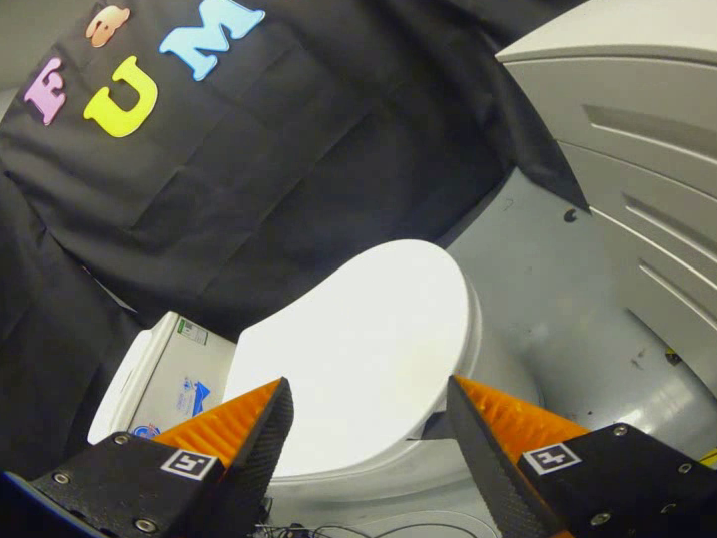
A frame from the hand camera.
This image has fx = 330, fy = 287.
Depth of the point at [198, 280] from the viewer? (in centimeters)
The camera is 104.3cm from the point at [198, 280].
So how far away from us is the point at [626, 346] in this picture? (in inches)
The depth is 16.2in.
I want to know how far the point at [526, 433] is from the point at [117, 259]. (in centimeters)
My estimate is 127.8cm.
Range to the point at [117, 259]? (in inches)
37.8in, roughly.
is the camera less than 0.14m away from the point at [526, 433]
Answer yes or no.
Yes
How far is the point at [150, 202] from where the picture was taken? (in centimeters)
The point at [150, 202] sits about 92.7cm away.
